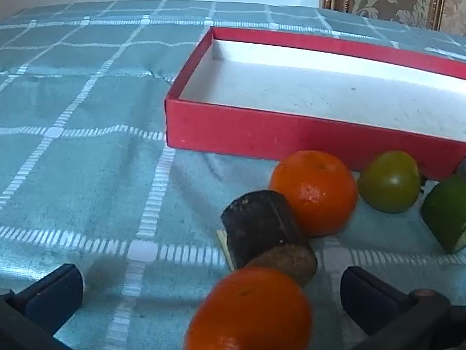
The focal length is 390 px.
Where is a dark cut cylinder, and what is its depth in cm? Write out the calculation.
Pixel: (264, 233)
Endpoints: (231, 260), (299, 227)
Apparent size = √((299 − 231)² + (260 − 227)²) = 76 px
Physical size ≈ 2.9 cm
Depth = focal length × physical size / apparent size = 390 × 2.9 / 76 = 14.9 cm
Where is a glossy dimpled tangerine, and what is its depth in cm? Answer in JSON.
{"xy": [253, 323], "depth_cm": 10.6}
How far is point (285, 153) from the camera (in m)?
0.231
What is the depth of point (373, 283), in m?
0.113
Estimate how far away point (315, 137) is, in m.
0.219
